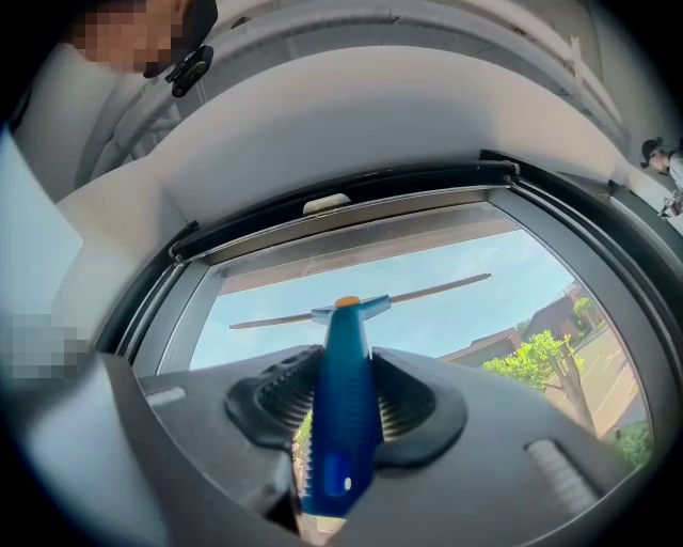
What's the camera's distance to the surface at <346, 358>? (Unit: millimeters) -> approximately 93 millimeters
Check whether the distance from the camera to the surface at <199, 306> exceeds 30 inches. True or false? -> false
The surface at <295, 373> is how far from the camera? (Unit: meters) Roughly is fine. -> approximately 0.07 meters
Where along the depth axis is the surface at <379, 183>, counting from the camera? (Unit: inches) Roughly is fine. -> approximately 9 inches
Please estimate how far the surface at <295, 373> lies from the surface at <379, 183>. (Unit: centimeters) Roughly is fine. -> approximately 27 centimeters
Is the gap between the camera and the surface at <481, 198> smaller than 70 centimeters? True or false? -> true
